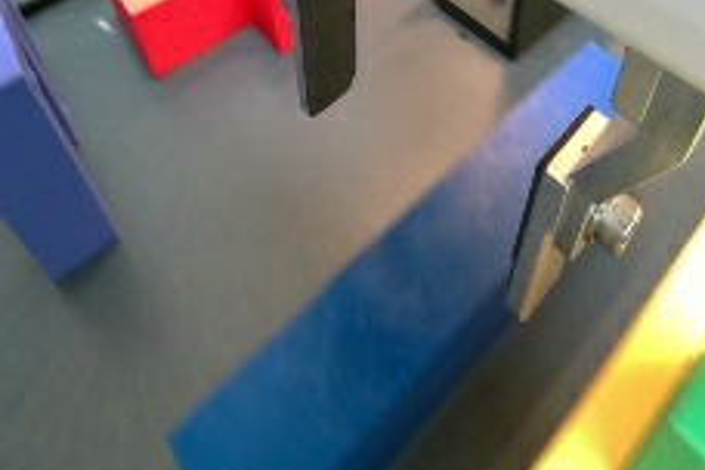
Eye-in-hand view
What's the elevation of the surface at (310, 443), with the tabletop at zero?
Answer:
About 3.7 centimeters.
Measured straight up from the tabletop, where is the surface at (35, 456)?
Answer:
About 0.0 centimeters.
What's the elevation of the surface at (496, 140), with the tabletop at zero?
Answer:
About 3.7 centimeters.
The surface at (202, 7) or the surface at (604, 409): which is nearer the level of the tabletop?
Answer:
The surface at (202, 7).
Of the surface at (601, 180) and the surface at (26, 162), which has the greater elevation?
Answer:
The surface at (601, 180).
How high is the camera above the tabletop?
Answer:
About 16.3 centimeters.
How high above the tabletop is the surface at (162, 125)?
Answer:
About 0.0 centimeters.
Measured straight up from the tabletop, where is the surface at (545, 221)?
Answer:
About 6.8 centimeters.
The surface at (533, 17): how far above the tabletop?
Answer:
About 1.6 centimeters.
